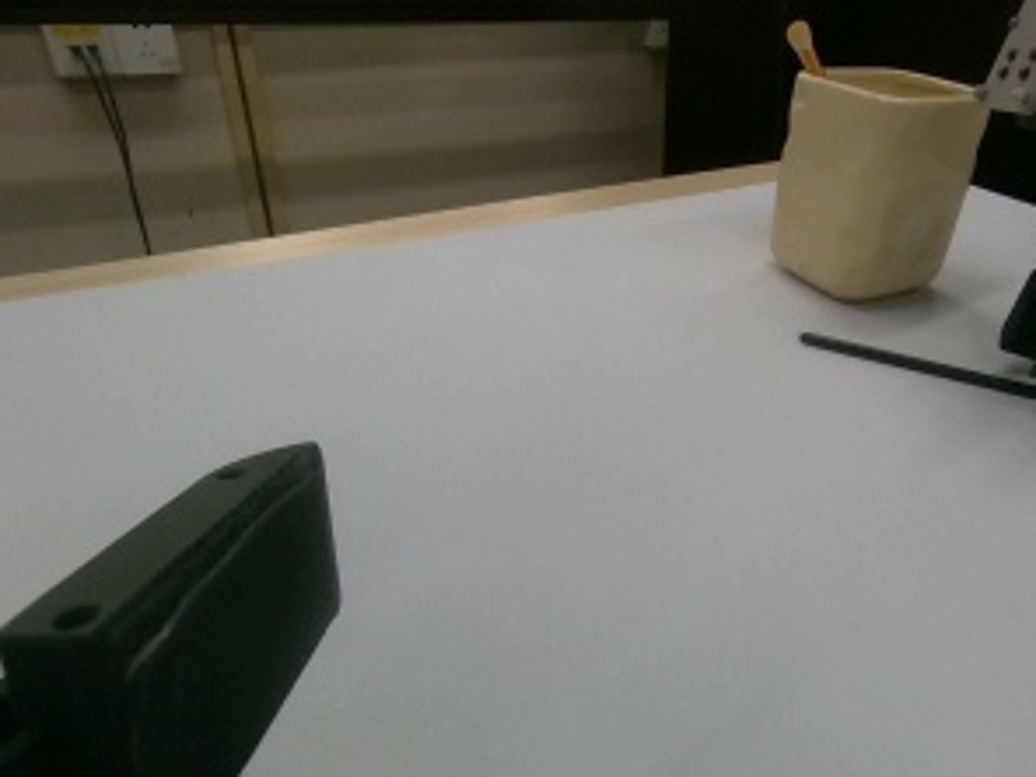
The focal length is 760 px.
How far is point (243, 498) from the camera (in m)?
0.07
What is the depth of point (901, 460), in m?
0.30
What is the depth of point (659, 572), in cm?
24.2
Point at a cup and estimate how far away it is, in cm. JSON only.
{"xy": [883, 124], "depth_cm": 36.9}
